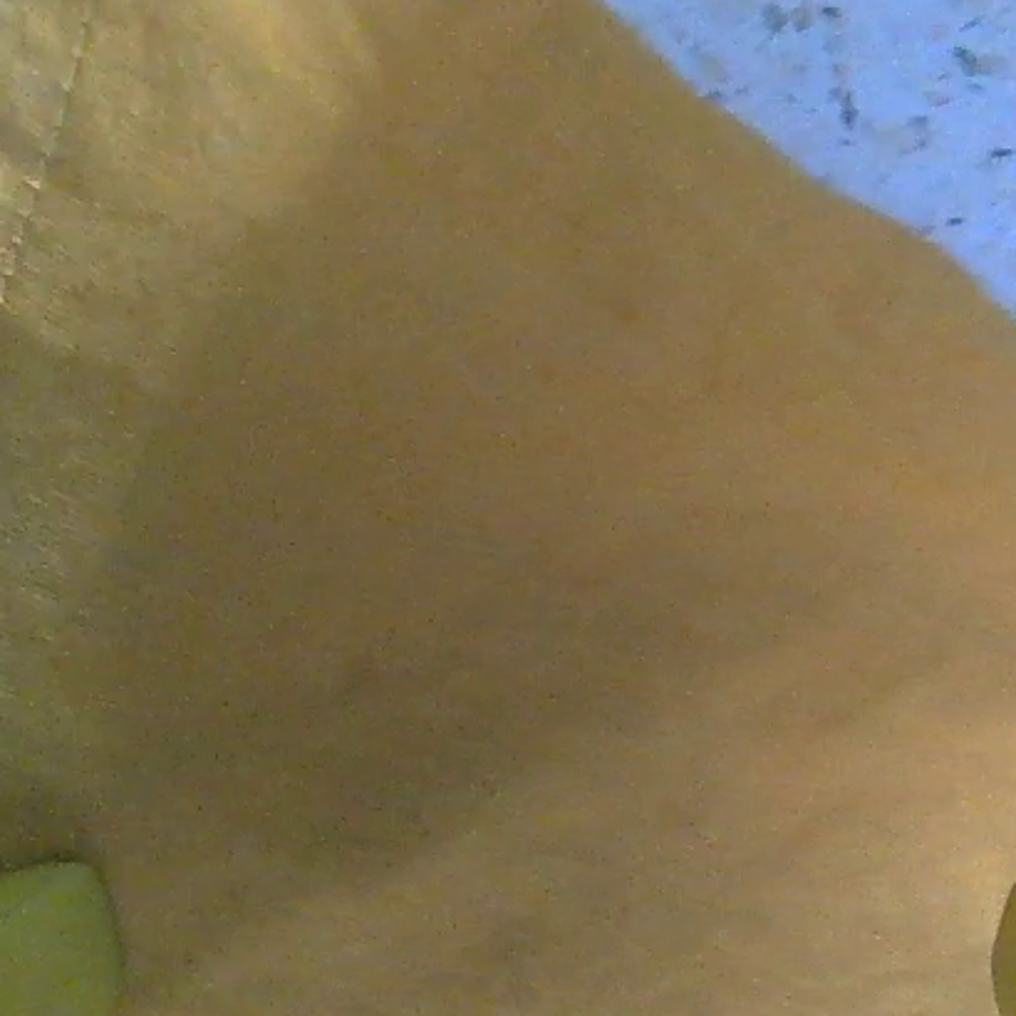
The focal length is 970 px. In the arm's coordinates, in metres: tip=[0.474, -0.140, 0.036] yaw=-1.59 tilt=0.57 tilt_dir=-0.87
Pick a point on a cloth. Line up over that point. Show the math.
Cloth: at (363, 486)
Where the gripper would land: (484, 862)
Gap right in the picture ≈ -0.013 m
Gap up in the picture ≈ 0.042 m
Picture right, in the arm's axes = (cos(yaw), sin(yaw)) = (cos(-1.59), sin(-1.59)) = (-0.019, -1.000)
Picture up, in the arm's axes = (-sin(yaw), cos(yaw)) = (1.000, -0.019)
Move = gap right · picture right + gap up · picture up = -0.013 · (-0.019, -1.000) + 0.042 · (1.000, -0.019) = (0.042, 0.012) m
Goal = tip + move = (0.474, -0.140) + (0.042, 0.012) = (0.516, -0.128) m
Length of the move = √(0.042² + 0.012²) = 0.044 m
Already lined up (within 0.02 m)? 0.044 ≥ 0.02, so no
